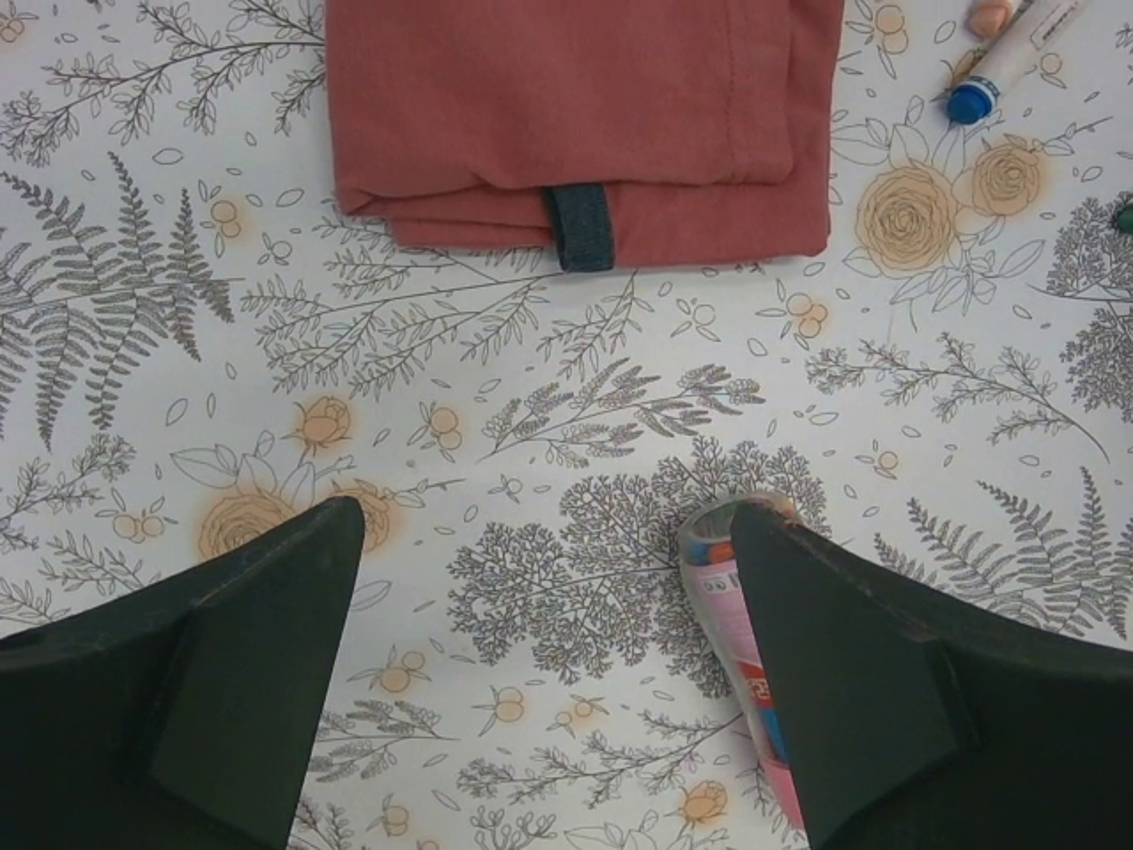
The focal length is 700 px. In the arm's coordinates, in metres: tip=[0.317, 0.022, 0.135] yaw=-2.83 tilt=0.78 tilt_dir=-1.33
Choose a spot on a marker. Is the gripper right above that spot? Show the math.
Marker: pixel (1013, 45)
Where the gripper would land: (530, 448)
Gap right in the picture ≈ 0.170 m
Gap up in the picture ≈ 0.144 m
Picture right, in the arm's axes = (cos(yaw), sin(yaw)) = (cos(-2.83), sin(-2.83)) = (-0.952, -0.307)
Picture up, in the arm's axes = (-sin(yaw), cos(yaw)) = (0.307, -0.952)
Move = gap right × picture right + gap up × picture up = 0.170 × (-0.952, -0.307) + 0.144 × (0.307, -0.952) = (-0.118, -0.189) m
Goal = tip + move = (0.317, 0.022) + (-0.118, -0.189) = (0.199, -0.167) m
Distance to move = √((-0.118)² + (-0.189)²) = 0.223 m
Lined up (within 0.02 m)? 0.223 ≥ 0.02, so no
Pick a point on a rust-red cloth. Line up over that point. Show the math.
Rust-red cloth: pixel (691, 107)
Where the gripper would land: (530, 448)
Gap right in the picture ≈ 0.053 m
Gap up in the picture ≈ 0.116 m
Picture right, in the arm's axes = (cos(yaw), sin(yaw)) = (cos(-2.83), sin(-2.83)) = (-0.952, -0.307)
Picture up, in the arm's axes = (-sin(yaw), cos(yaw)) = (0.307, -0.952)
Move = gap right × picture right + gap up × picture up = 0.053 × (-0.952, -0.307) + 0.116 × (0.307, -0.952) = (-0.015, -0.127) m
Goal = tip + move = (0.317, 0.022) + (-0.015, -0.127) = (0.302, -0.105) m
Distance to move = √((-0.015)² + (-0.127)²) = 0.128 m
Lined up before the move (within 0.02 m)? 0.128 ≥ 0.02, so no
